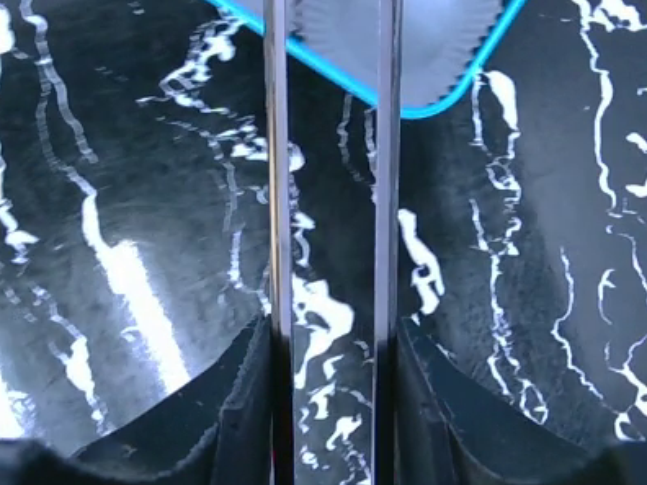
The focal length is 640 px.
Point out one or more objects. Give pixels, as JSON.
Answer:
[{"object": "box", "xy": [474, 71]}]

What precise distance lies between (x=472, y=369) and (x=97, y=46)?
230 mm

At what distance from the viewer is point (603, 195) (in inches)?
11.36

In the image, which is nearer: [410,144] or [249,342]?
[249,342]

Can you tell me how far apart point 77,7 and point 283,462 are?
0.764 feet

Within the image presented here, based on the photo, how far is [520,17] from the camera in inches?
10.76

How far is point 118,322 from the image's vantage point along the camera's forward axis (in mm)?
315

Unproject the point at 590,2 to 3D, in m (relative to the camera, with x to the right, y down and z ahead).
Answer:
(0.114, -0.103, 0.270)

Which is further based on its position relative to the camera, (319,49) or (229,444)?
(319,49)

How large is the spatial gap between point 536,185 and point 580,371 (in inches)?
3.79

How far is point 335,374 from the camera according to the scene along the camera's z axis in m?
0.32

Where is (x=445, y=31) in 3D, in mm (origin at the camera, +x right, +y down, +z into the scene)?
(49, -84, 255)

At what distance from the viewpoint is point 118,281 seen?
31.0 centimetres

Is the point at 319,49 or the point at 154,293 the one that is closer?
the point at 319,49

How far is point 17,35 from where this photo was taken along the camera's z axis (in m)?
0.28

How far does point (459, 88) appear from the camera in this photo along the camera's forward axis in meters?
0.23

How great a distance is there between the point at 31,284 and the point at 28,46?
0.11 m

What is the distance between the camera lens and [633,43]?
27.2 centimetres
